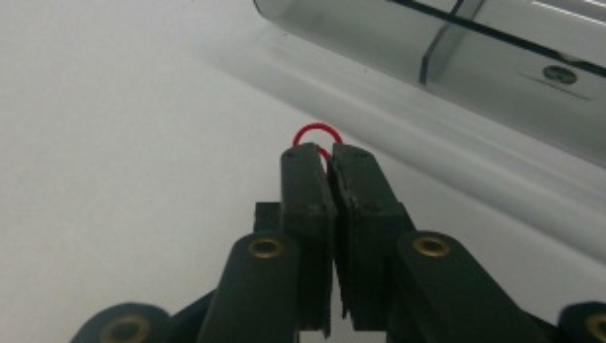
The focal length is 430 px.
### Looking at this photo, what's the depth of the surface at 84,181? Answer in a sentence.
I'd say 0.151m.

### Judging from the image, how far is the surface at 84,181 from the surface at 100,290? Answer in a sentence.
I get 0.040m.

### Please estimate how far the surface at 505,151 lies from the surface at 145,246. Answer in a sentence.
My estimate is 0.115m.

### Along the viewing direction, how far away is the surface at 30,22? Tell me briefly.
Estimated at 0.183m.

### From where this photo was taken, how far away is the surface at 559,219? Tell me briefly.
About 0.119m.

